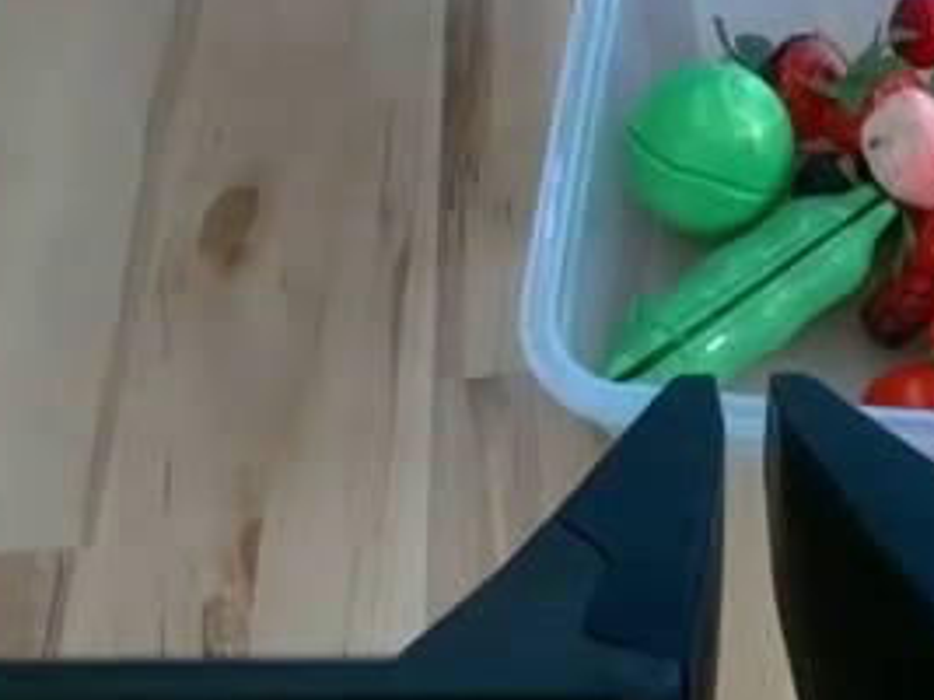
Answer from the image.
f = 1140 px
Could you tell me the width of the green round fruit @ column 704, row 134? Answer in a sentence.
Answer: The true width of the green round fruit @ column 704, row 134 is 53 mm.
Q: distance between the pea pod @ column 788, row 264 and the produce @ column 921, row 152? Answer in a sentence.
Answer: Measured in 3D, the distance from the pea pod @ column 788, row 264 to the produce @ column 921, row 152 is 51 mm.
